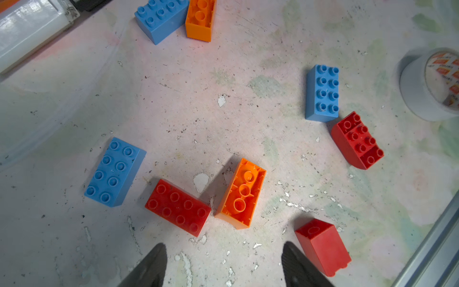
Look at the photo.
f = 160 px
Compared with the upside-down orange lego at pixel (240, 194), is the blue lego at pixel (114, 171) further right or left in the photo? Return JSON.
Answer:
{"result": "left"}
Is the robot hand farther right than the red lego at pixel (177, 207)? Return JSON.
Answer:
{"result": true}
